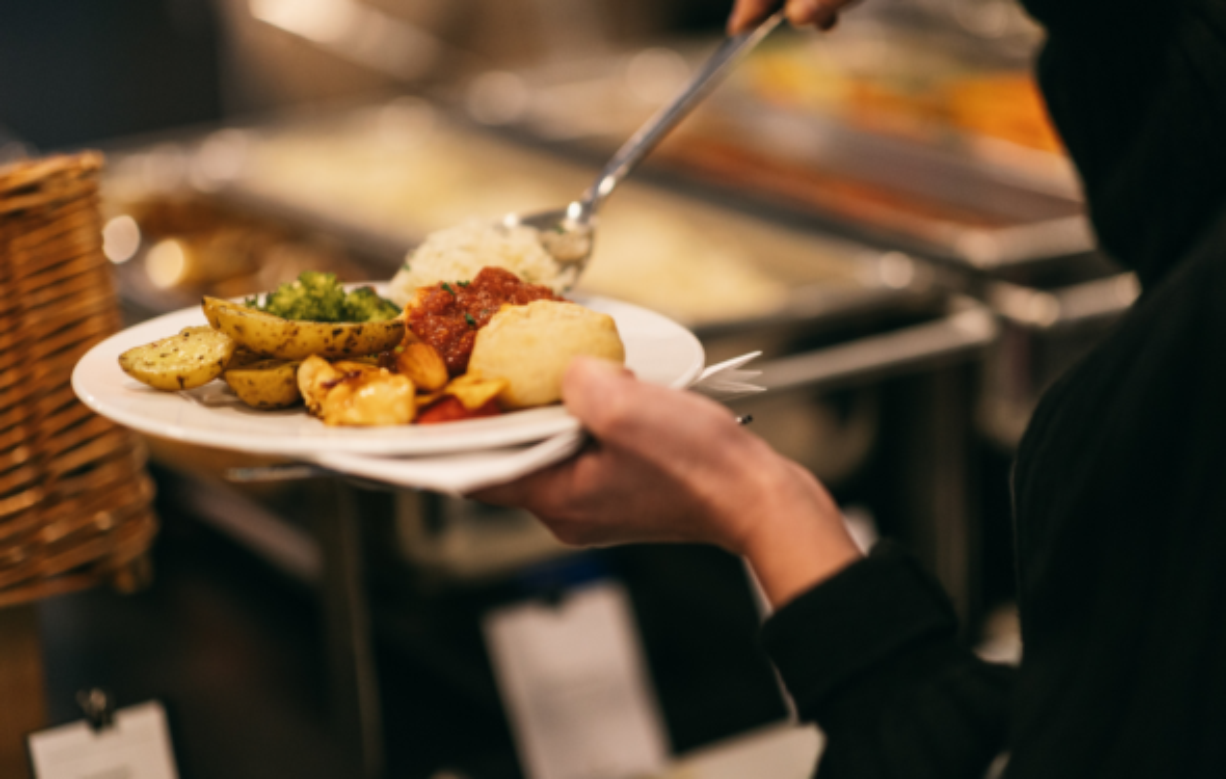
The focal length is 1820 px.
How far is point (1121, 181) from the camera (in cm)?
96.2
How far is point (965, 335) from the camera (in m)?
1.422
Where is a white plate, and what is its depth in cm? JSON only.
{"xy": [310, 433], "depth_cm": 70.8}
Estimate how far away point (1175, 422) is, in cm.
66.0
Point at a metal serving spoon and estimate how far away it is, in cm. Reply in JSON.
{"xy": [630, 154], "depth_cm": 97.2}
